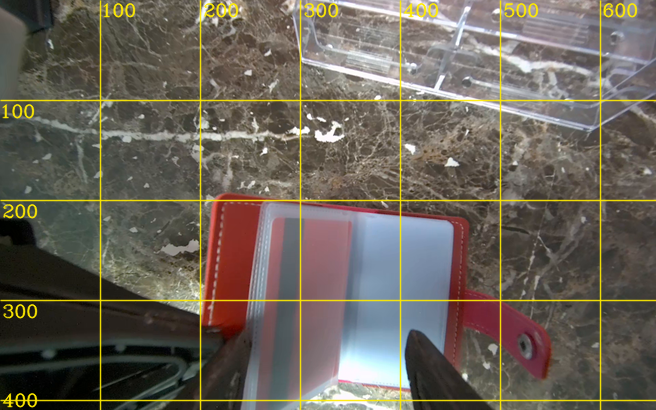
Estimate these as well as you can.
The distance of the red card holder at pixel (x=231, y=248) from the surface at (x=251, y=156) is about 0.099 metres.
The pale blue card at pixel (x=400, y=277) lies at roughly 0.126 metres from the camera.
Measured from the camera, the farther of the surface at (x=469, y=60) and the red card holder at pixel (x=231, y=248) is the surface at (x=469, y=60).
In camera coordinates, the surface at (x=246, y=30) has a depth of 0.180 metres.
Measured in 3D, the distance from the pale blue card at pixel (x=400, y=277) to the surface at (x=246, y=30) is 0.203 metres.
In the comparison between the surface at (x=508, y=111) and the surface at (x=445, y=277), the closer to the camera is the surface at (x=445, y=277).
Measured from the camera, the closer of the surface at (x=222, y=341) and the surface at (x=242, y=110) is the surface at (x=222, y=341).
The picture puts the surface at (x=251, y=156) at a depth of 0.172 metres.
